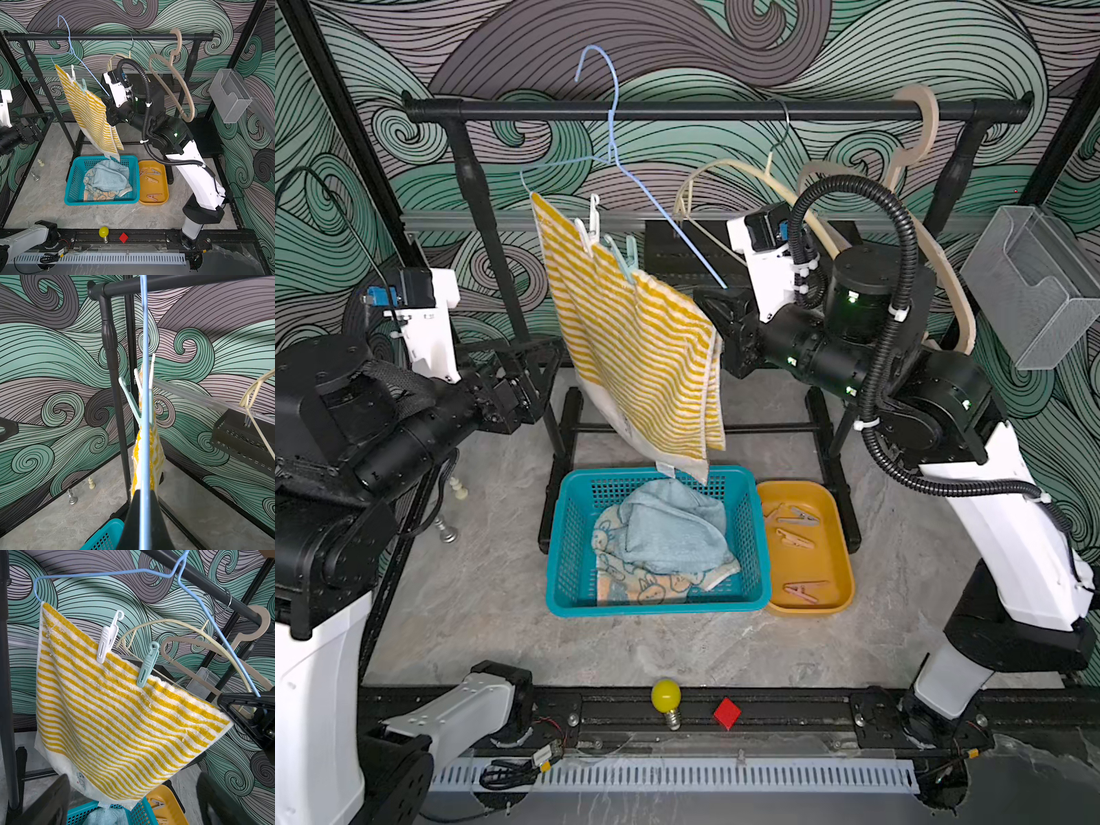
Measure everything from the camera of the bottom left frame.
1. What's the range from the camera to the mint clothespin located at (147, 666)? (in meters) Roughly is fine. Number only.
0.22
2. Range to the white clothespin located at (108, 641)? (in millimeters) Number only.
226
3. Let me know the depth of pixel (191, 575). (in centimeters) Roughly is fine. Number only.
25
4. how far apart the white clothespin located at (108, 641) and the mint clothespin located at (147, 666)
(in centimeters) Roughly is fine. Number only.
7
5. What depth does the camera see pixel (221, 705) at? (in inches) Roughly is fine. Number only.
8
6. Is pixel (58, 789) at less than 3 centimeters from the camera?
No.
